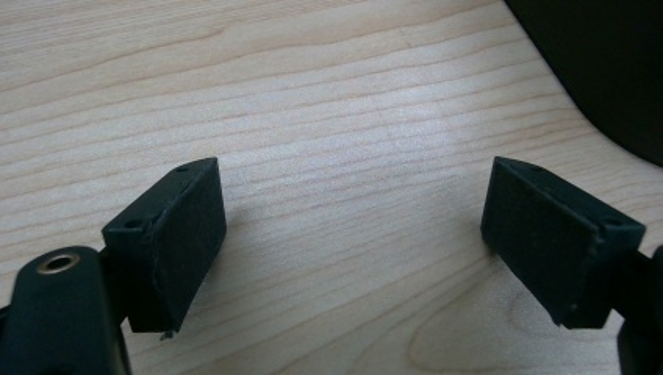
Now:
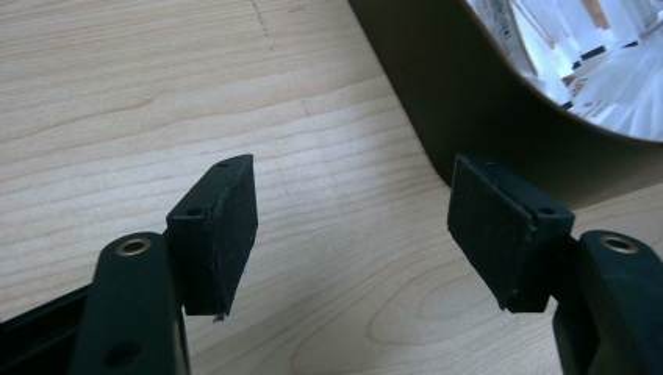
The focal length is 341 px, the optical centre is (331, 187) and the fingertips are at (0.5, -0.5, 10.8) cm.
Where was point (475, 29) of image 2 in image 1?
out of view
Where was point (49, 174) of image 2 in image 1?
[109, 109]
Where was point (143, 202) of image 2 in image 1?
[214, 142]
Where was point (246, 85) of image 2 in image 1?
[332, 13]
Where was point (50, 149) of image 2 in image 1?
[111, 82]
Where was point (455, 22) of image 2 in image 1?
out of view
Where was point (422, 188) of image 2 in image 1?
[566, 135]
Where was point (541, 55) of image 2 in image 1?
out of view
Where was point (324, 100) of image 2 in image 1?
[428, 31]
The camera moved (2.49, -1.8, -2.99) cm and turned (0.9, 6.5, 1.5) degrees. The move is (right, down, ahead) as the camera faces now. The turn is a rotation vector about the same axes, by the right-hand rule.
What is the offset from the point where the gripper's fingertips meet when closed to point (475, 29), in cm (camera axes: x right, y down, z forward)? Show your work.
Match in image 1: out of view, so can't triangulate
Depth by eye ≈ 11.0 cm
Right of the camera = (x - centre x) * depth / focal length = (475 - 331) * 11.0 / 341 = 4.6 cm
Down from the camera = (y - centre y) * depth / focal length = (29 - 187) * 11.0 / 341 = -5.1 cm
Offset = (right, down, depth) - fingertips = (4.6, -5.1, 11.0) - (0.5, -0.5, 10.8) = (4.1, -4.6, 0.2) cm
If I closed now, would that point be between the fingertips? no
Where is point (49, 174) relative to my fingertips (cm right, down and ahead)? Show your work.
Match in image 1: (109, 109)
Lens distortion: small
With the camera's turn undone = (109, 109) rotated by (-0.9, -6.5, -1.5) degrees = (48, 115)
Disparity in y = 115 - 174 = -59 px
Pixels from centre = 115 - 187 = -72 px
Depth = (focal length * move down - pixels from centre * move ahead) / disparity = (341 * (-1.8) - (-72) * (-2.99)) / (-59) = (-613.8 - 215.28) / (-59) = -829.08 / (-59) = 14.1 cm
Right of the camera ≈ -11.8 cm
Down from the camera ≈ -0.6 cm
Offset = (right, down, depth) - fingertips = (-11.8, -0.6, 14.1) - (0.5, -0.5, 10.8) = (-12.3, -0.1, 3.3) cm
If I closed now, would that point be between the fingertips? no
